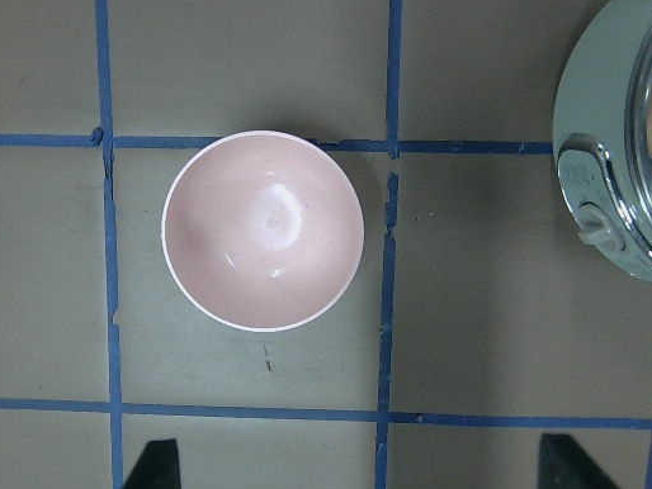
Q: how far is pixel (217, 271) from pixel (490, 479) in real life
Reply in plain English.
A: The vector from pixel (490, 479) to pixel (217, 271) has a length of 306 millimeters.
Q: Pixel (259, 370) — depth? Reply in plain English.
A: In this image, the depth of pixel (259, 370) is roughly 517 millimeters.
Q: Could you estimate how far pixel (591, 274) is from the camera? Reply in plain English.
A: Relative to the camera, pixel (591, 274) sits at a depth of 499 millimeters.
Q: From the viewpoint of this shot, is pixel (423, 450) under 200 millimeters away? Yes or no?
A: no
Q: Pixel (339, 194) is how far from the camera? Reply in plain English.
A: From the lens, pixel (339, 194) is about 439 millimeters away.
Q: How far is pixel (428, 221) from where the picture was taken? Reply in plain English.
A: Pixel (428, 221) lies at roughly 494 millimeters from the camera.
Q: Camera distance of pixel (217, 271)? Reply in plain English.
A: From the viewpoint of this photo, pixel (217, 271) is 476 millimeters away.
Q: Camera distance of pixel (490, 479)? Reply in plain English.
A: Relative to the camera, pixel (490, 479) sits at a depth of 530 millimeters.
